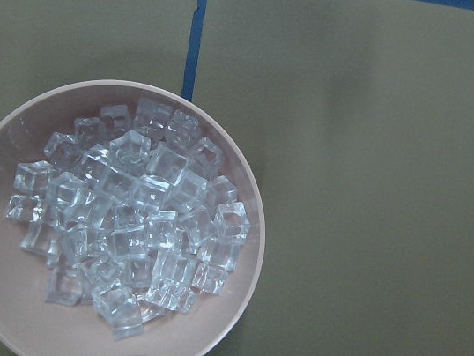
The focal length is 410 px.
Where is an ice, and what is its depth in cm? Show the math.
Location: (33, 175)
Endpoints: (30, 195), (37, 161)
Apparent size = √((37 - 30)² + (195 - 161)²) = 35 px
Real size ≈ 2.6 cm
Distance = focal length · real size / apparent size = 410 · 2.6 / 35 = 30.5 cm
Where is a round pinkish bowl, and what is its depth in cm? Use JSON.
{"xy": [3, 277], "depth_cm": 29.7}
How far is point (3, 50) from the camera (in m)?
0.35
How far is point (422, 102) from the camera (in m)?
0.37
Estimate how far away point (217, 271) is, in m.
0.32
